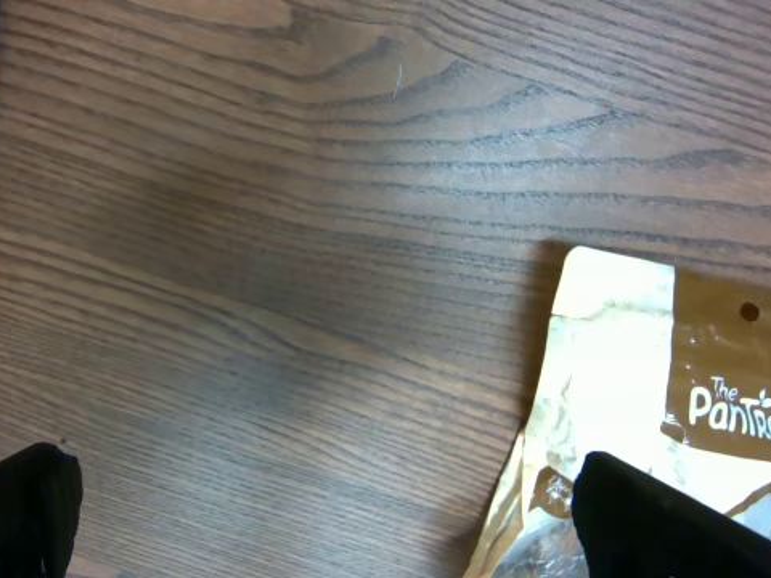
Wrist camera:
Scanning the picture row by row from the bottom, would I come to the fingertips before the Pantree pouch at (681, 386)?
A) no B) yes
B)

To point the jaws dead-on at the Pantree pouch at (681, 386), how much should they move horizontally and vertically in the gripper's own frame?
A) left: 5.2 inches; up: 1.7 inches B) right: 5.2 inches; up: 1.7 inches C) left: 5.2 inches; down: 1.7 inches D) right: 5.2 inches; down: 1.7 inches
D)

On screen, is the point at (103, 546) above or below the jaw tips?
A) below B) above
A)

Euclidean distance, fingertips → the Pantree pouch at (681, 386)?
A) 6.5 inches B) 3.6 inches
A)

